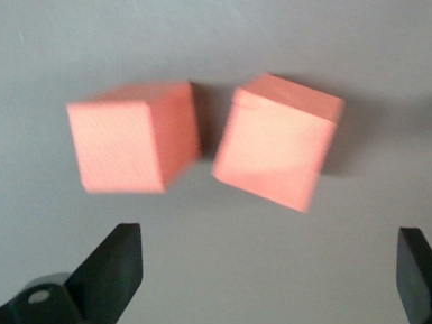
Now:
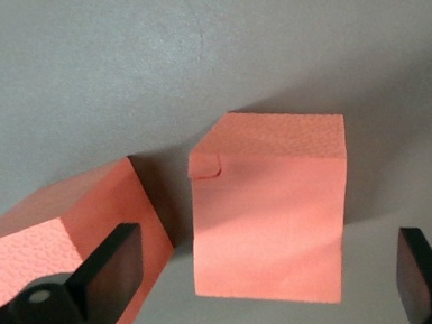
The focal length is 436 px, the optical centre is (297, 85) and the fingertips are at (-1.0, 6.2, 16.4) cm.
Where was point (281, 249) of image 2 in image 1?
[274, 164]
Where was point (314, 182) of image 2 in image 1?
[311, 131]
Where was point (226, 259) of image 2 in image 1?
[238, 160]
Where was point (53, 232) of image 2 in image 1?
[141, 112]
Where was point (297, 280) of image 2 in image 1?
[278, 188]
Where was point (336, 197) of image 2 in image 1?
[319, 144]
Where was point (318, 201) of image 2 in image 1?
[308, 143]
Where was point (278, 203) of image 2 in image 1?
[282, 136]
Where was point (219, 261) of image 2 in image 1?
[233, 160]
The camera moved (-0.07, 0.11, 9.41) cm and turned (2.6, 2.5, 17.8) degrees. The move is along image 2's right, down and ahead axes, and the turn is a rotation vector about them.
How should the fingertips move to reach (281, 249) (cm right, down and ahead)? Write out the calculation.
Same point in image 1: (274, 164)
Lens distortion: small
Without the rotation = (274, 164) rotated by (-2.6, -2.5, -17.8) degrees = (284, 191)
Disparity in y = 191 − 249 = -58 px
Pixels from centre = 191 − 85 = 106 px
Depth = (focal length × move down − pixels from centre × move ahead) / disparity = (436 × 0.11 − 106 × 9.41) / (-58) = (47.96 − 997.46) / (-58) = -949.5 / (-58) = 16.4 cm
Right of the camera = (x − centre x) × depth / focal length = (281 − 297) × 16.4 / 436 = -0.6 cm
Down from the camera = (y − centre y) × depth / focal length = (249 − 85) × 16.4 / 436 = 6.2 cm
Offset = (right, down, depth) − fingertips = (-0.6, 6.2, 16.4) − (-1.0, 6.2, 16.4) = (0.4, 0.0, 0.0) cm
Between the fingers? yes
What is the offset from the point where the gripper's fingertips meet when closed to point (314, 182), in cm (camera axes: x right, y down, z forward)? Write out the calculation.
Same point in image 1: (311, 131)
Lens distortion: small
Without the rotation = (311, 131) rotated by (-2.6, -2.5, -17.8) degrees = (309, 147)
Disparity in y = 147 − 182 = -35 px
Pixels from centre = 147 − 85 = 62 px
Depth = (focal length × move down − pixels from centre × move ahead) / disparity = (436 × 0.11 − 62 × 9.41) / (-35) = (47.96 − 583.42) / (-35) = -535.46 / (-35) = 15.3 cm
Right of the camera = (x − centre x) × depth / focal length = (314 − 297) × 15.3 / 436 = 0.6 cm
Down from the camera = (y − centre y) × depth / focal length = (182 − 85) × 15.3 / 436 = 3.4 cm
Offset = (right, down, depth) − fingertips = (0.6, 3.4, 15.3) − (-1.0, 6.2, 16.4) = (1.6, -2.8, -1.1) cm
Between the fingers? no
